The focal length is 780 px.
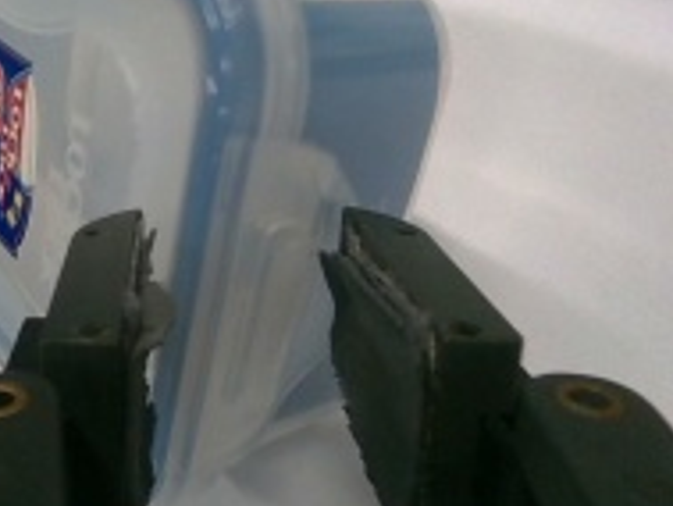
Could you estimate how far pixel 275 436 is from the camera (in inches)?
6.02

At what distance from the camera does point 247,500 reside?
0.492 feet

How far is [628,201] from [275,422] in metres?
0.076

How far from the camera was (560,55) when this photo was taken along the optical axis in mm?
177

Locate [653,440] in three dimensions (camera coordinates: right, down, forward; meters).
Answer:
(0.025, 0.015, 0.070)

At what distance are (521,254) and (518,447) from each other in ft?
0.286

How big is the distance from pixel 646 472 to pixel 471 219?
10.1 centimetres

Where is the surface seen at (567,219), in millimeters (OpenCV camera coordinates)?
(42, -7, 157)

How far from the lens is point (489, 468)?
0.254 feet

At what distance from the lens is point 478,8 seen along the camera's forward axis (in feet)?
0.629

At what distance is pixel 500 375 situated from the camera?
7.5 centimetres

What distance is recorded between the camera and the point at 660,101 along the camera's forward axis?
0.534 feet

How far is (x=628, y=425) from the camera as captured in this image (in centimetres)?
7.1

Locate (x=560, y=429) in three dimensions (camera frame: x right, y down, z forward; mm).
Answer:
(18, 15, 69)

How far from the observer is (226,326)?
9.4 centimetres
